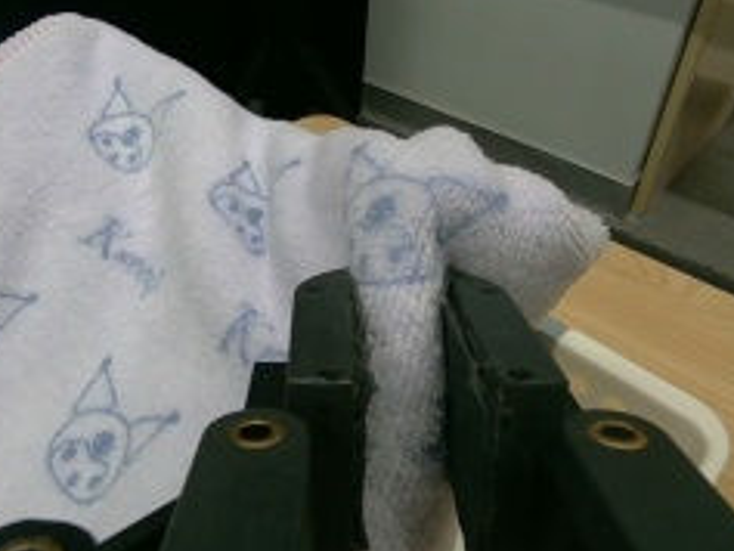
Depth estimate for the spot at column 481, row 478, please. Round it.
Seen from the camera, the spot at column 481, row 478 lies at a depth of 8 cm.

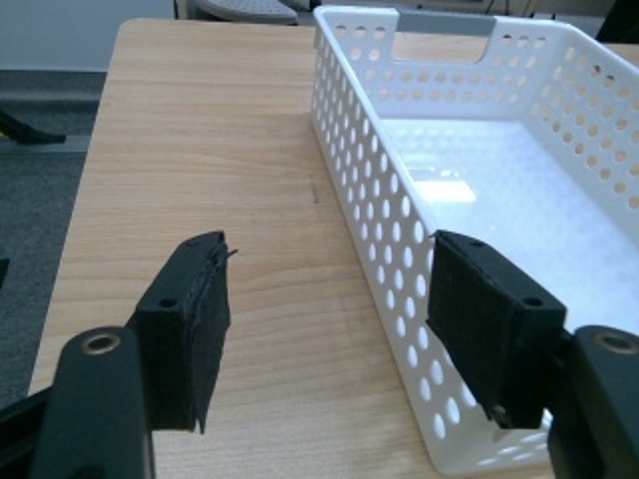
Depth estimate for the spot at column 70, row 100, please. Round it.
Seen from the camera, the spot at column 70, row 100 lies at a depth of 125 cm.

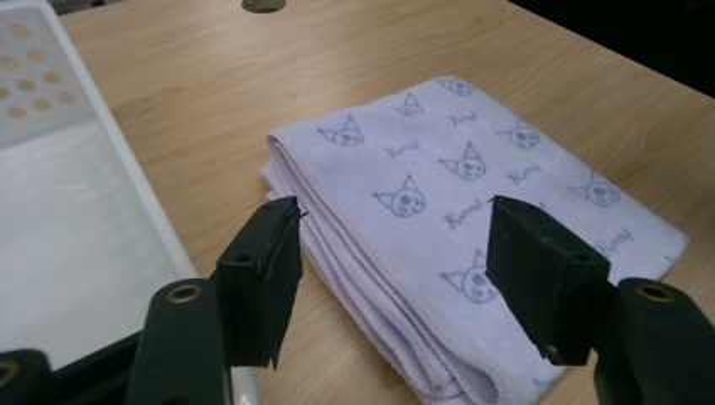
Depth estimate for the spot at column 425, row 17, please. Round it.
Seen from the camera, the spot at column 425, row 17 lies at a depth of 40 cm.

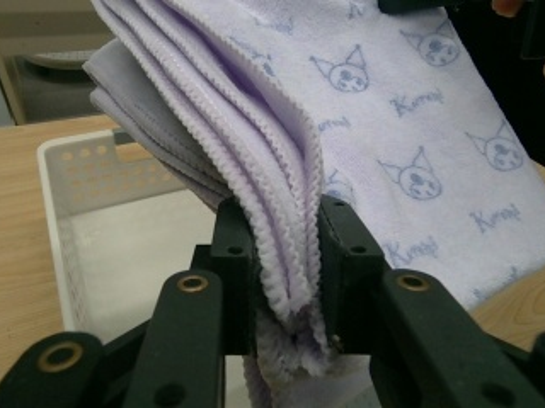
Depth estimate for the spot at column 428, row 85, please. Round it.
Seen from the camera, the spot at column 428, row 85 lies at a depth of 18 cm.

